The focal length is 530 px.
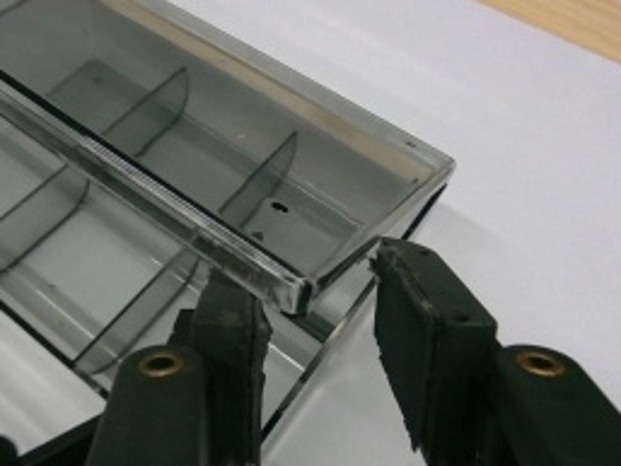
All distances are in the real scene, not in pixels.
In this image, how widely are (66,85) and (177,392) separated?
0.225 meters

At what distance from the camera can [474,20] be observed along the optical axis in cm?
30.0

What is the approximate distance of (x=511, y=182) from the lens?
0.799 ft

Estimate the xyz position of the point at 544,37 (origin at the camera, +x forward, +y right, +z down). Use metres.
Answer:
(0.297, 0.127, -0.106)

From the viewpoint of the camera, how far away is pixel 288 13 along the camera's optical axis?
0.950 feet

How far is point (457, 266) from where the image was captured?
0.714 feet

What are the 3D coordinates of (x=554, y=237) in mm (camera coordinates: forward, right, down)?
(230, 103, 2)

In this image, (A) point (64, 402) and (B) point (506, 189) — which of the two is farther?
(B) point (506, 189)

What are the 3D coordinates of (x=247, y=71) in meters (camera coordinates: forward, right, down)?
(0.204, -0.025, -0.062)

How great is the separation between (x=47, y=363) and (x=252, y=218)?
9.5 centimetres

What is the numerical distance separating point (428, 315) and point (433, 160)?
0.117 m

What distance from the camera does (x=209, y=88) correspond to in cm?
22.6

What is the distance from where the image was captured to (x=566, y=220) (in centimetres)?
23.5

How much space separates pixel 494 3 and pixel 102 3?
9.62 inches

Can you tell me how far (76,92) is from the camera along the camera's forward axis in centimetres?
24.2

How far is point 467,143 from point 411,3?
101 millimetres

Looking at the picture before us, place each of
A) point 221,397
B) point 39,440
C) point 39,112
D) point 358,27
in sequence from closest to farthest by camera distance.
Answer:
1. point 221,397
2. point 39,112
3. point 39,440
4. point 358,27

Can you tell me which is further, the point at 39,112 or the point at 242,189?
the point at 242,189

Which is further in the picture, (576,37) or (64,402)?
(576,37)

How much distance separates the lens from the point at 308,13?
291 millimetres

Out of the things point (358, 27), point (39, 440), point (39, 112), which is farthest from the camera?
point (358, 27)

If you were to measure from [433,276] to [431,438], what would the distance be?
0.026 meters

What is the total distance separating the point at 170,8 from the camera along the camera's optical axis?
0.705ft
